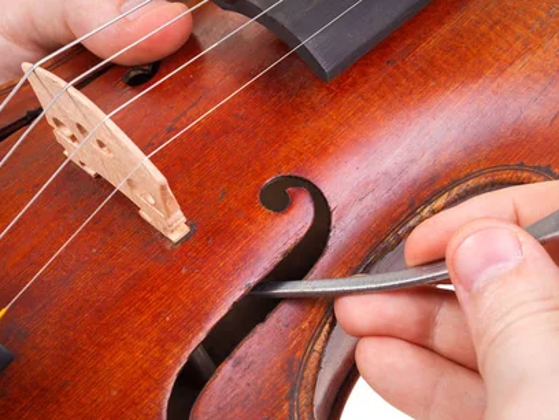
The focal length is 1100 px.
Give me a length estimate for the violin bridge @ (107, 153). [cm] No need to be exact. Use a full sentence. The physical length of the violin bridge @ (107, 153) comes to roughly 4 centimeters.
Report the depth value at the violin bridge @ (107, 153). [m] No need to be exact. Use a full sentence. The violin bridge @ (107, 153) appears at a camera distance of 0.21 meters.
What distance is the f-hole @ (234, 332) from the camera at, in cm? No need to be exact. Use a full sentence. The range from the camera to the f-hole @ (234, 332) is 23 centimeters.
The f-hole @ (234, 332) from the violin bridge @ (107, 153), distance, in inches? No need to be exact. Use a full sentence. The 3D distance between the f-hole @ (234, 332) and the violin bridge @ (107, 153) comes to 2 inches.
